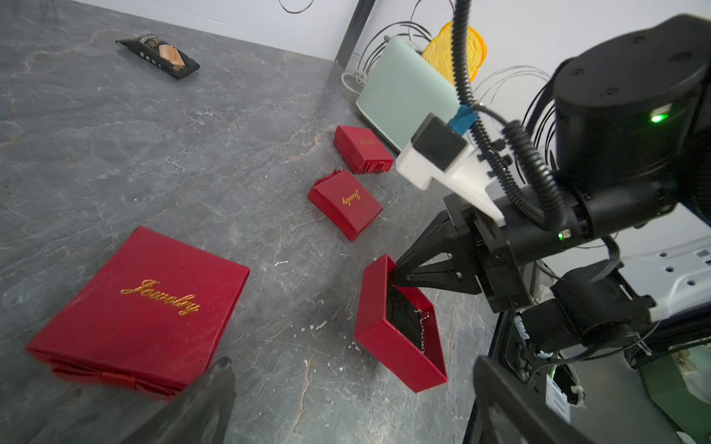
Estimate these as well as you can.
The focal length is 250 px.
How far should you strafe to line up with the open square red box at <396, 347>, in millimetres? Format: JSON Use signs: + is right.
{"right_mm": 34}
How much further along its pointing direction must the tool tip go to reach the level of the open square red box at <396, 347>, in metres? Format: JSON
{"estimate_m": 0.074}
